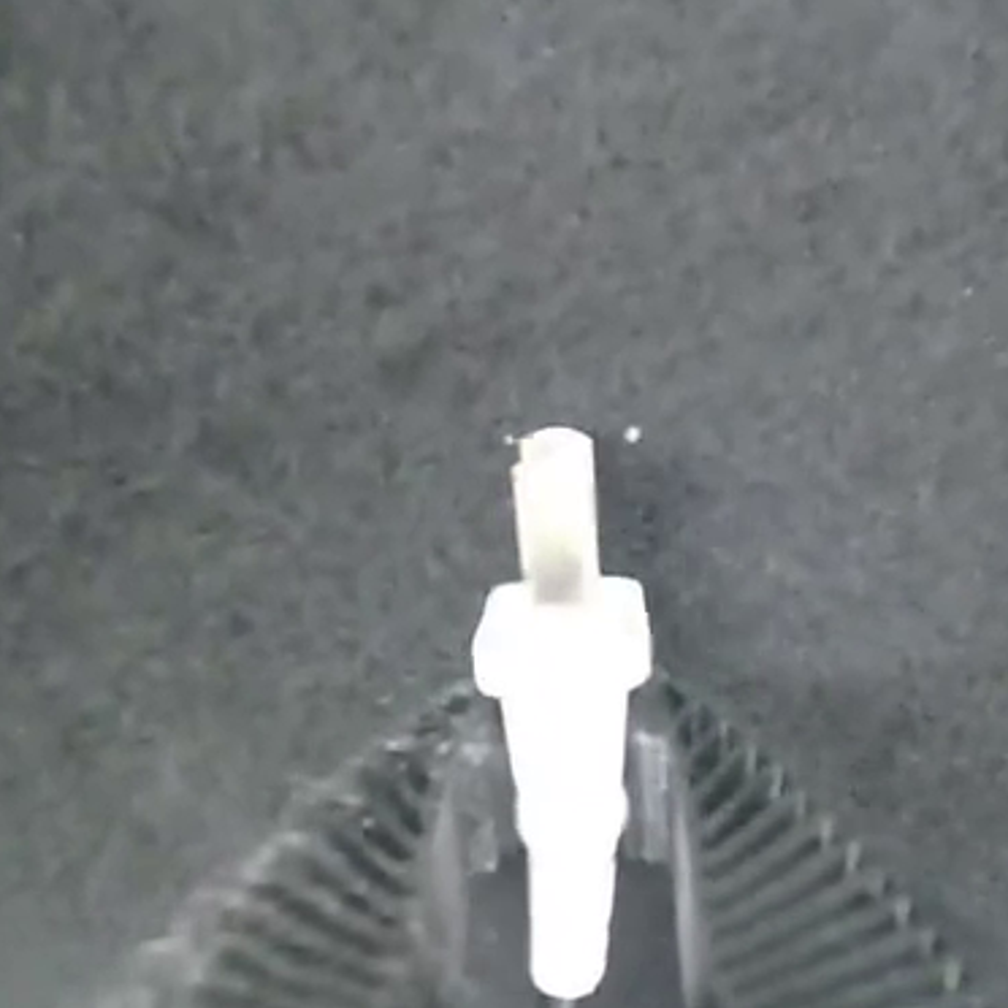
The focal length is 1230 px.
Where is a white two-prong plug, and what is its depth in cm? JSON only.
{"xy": [562, 627], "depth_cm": 11.3}
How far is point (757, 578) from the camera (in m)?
0.12
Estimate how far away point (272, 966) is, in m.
0.09
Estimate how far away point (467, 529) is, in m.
0.12
